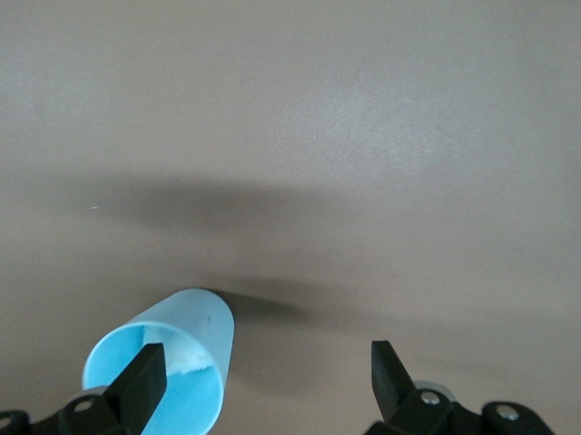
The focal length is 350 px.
axial distance tip to the cup @ [192, 322]:
39 mm
L/R of the cup @ [192, 322] w.r.t. gripper:
left
